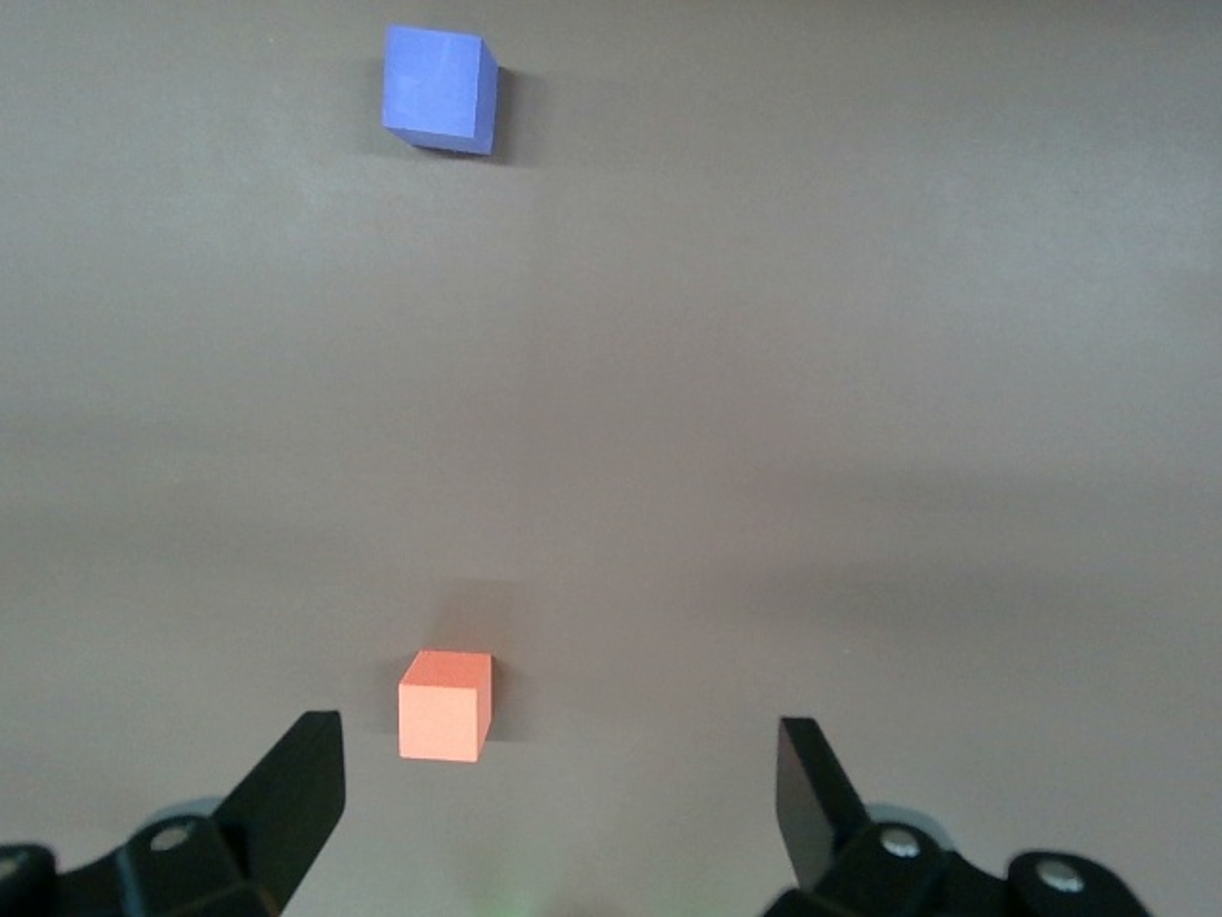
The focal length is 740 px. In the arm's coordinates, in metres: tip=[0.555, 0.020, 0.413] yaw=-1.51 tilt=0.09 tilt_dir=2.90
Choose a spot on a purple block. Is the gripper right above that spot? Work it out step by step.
Purple block: at (436, 86)
Where the gripper would land: (610, 431)
Error right in the image ≈ -0.107 m
Error up in the image ≈ 0.233 m
Image right, in the arm's axes = (cos(yaw), sin(yaw)) = (cos(-1.51), sin(-1.51)) = (0.061, -0.998)
Image up, in the arm's axes = (-sin(yaw), cos(yaw)) = (0.998, 0.061)
Move = error right * image right + error up * image up = -0.107 * (0.061, -0.998) + 0.233 * (0.998, 0.061) = (0.226, 0.121) m
Target = tip + move = (0.555, 0.020) + (0.226, 0.121) = (0.781, 0.141) m
Length of the move = sqrt(0.226^2 + 0.121^2) = 0.256 m
Lined up (within 0.02 m)? 0.256 >= 0.02, so no
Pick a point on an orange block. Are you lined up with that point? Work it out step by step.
Orange block: at (443, 705)
Where the gripper would land: (610, 431)
Error right in the image ≈ -0.130 m
Error up in the image ≈ -0.203 m
Image right, in the arm's axes = (cos(yaw), sin(yaw)) = (cos(-1.51), sin(-1.51)) = (0.061, -0.998)
Image up, in the arm's axes = (-sin(yaw), cos(yaw)) = (0.998, 0.061)
Move = error right * image right + error up * image up = -0.130 * (0.061, -0.998) + (-0.203) * (0.998, 0.061) = (-0.211, 0.117) m
Target = tip + move = (0.555, 0.020) + (-0.211, 0.117) = (0.344, 0.137) m
Length of the move = sqrt((-0.211)^2 + 0.117^2) = 0.241 m
Lined up (within 0.02 m)? 0.241 >= 0.02, so no
